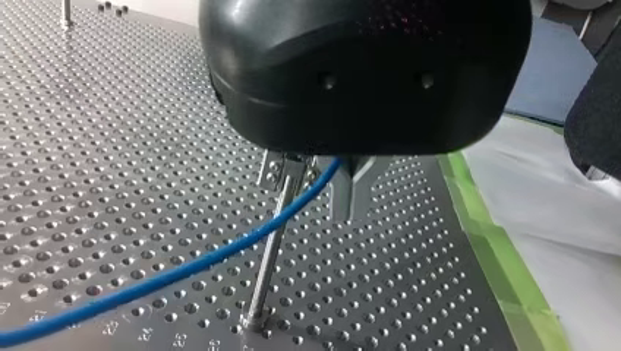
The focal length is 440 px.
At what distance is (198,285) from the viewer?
0.999 feet

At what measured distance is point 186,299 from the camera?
28.9cm

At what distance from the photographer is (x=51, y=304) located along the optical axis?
0.855 ft

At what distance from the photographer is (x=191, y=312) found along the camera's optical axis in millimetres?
288

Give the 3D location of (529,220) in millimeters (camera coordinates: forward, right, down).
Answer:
(511, 244, 35)

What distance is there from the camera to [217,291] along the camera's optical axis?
0.984 feet

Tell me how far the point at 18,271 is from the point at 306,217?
0.216 m

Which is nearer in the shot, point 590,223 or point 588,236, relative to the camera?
point 588,236

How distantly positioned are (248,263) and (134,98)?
28.3 centimetres

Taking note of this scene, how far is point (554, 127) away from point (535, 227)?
0.482 metres

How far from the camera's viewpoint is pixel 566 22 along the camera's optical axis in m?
1.238

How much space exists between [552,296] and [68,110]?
0.495 metres

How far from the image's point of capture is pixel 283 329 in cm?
28.8

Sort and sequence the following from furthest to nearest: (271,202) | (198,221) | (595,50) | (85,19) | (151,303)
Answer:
(595,50), (85,19), (271,202), (198,221), (151,303)

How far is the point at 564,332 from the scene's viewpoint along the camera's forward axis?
35.6 cm

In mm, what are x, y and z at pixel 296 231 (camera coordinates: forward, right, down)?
(378, -16, 36)

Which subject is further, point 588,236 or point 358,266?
point 588,236

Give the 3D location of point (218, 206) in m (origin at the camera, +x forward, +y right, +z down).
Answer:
(0.378, -0.082, 0.015)

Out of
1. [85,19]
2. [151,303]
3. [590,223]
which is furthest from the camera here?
[85,19]

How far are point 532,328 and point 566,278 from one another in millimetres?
102

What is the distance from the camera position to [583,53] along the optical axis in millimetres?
1147

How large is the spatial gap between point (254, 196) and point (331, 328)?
155mm

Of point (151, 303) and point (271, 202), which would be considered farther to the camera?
point (271, 202)
